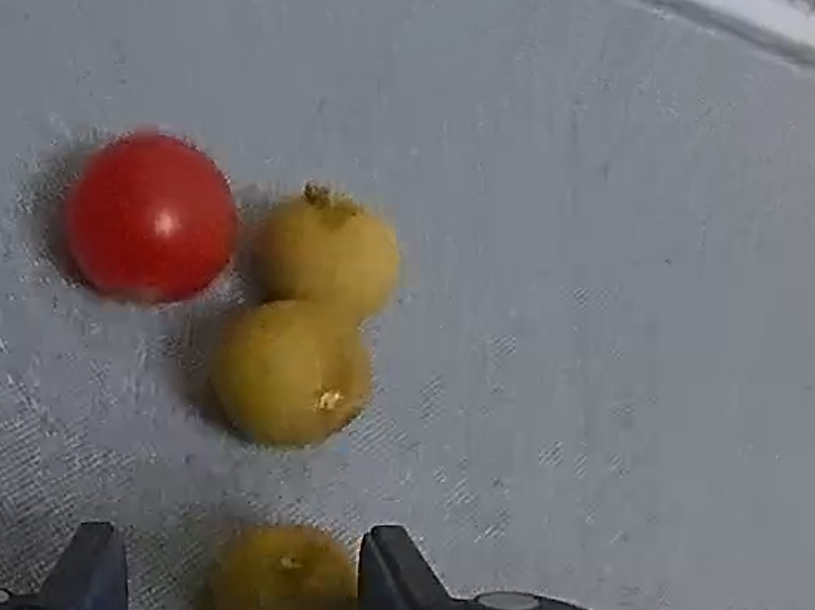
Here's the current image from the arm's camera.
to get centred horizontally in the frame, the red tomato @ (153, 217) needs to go right.
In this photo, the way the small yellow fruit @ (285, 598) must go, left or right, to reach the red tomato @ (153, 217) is left.
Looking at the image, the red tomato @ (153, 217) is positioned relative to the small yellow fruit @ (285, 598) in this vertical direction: up.
